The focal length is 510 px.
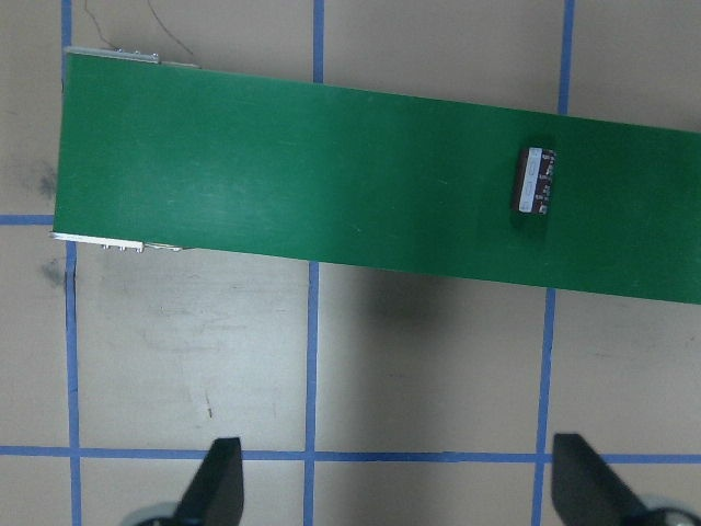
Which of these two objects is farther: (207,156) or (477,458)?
(477,458)

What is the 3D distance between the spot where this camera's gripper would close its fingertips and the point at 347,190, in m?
0.30

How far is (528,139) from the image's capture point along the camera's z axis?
439 mm

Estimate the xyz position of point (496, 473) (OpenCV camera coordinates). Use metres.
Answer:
(0.149, 0.223, 0.533)

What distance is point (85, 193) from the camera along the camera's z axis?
1.399 ft

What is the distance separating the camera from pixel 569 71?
1.635 feet

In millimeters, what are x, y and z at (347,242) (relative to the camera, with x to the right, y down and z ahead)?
(-6, -17, 434)

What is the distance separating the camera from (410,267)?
43.7 cm

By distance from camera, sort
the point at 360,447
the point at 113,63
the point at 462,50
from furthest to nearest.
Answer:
1. the point at 360,447
2. the point at 462,50
3. the point at 113,63

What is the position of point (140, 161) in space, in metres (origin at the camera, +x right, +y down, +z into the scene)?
(-0.181, -0.085, 0.426)

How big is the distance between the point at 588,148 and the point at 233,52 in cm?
34.1

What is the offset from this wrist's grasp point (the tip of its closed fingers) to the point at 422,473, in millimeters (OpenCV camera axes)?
(58, 164, 370)

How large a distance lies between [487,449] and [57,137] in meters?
0.54

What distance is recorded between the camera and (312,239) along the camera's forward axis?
433 mm

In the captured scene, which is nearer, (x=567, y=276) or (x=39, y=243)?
(x=567, y=276)

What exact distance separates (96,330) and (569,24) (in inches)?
21.98

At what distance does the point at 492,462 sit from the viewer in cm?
53.1

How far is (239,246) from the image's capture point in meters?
0.43

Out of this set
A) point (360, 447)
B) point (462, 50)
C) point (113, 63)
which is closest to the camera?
point (113, 63)

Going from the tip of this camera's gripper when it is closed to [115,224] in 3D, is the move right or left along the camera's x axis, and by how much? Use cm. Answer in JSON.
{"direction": "left", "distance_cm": 21.5}

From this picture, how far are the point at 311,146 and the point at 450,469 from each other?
1.178 feet

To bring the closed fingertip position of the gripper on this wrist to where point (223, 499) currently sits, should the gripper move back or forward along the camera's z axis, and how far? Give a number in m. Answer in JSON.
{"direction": "back", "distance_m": 0.035}

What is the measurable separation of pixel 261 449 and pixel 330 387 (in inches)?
3.84

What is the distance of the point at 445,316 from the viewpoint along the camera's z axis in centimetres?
51.6

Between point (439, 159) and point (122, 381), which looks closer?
point (439, 159)

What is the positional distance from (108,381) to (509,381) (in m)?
0.41

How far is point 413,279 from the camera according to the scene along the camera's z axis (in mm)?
512
